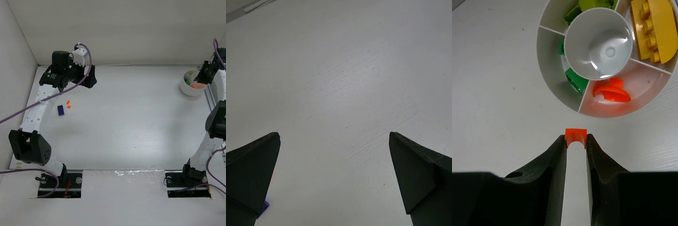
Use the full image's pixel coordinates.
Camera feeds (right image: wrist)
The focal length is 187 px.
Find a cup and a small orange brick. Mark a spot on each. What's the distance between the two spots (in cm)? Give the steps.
Cup: at (609, 45), depth ~ 25.1 cm
Small orange brick: at (575, 135), depth ~ 13.8 cm
Offset across the image ~ 11.6 cm
Depth offset = 25.1 - 13.8 = 11.3 cm
Total distance = sqrt(offset across the image**2 + depth offset**2) = sqrt(11.6**2 + 11.3**2) = 16.2 cm
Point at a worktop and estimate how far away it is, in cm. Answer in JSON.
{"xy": [488, 94], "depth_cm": 35.1}
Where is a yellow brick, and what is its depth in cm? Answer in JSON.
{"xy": [655, 30], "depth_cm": 17.5}
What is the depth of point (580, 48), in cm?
20.3
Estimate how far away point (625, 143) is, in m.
0.302
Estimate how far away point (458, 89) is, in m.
0.368
